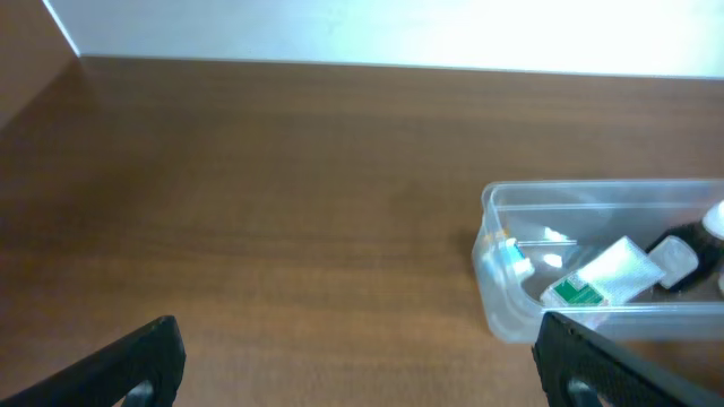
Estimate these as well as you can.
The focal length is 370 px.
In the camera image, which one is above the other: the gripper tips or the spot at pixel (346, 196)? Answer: the spot at pixel (346, 196)
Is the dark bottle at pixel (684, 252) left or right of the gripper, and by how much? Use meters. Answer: right by 0.311 m
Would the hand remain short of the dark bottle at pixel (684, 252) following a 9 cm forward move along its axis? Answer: yes
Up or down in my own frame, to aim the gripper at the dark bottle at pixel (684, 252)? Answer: down
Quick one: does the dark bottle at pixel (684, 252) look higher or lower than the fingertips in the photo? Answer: higher
